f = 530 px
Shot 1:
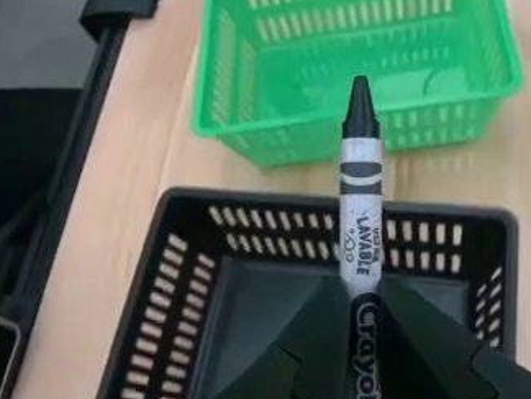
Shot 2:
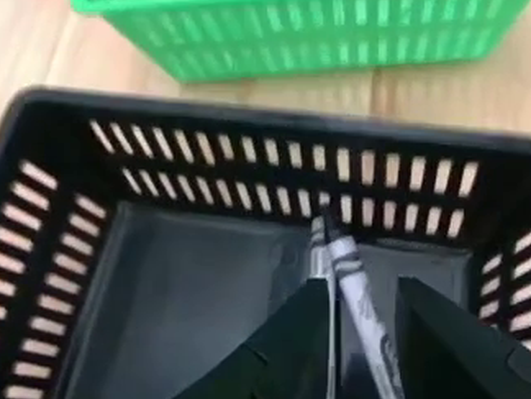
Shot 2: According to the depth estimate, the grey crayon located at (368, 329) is 14.9 cm from the camera.
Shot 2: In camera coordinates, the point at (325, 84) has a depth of 20.6 cm.
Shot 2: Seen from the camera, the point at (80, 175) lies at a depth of 18.0 cm.
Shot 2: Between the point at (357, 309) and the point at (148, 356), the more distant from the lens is the point at (148, 356).
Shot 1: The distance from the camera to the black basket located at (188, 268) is 26.0 cm.
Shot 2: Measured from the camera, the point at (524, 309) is 12.3 cm away.
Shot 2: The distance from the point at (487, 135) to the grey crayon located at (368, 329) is 6.3 cm.
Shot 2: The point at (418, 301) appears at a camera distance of 9.2 cm.
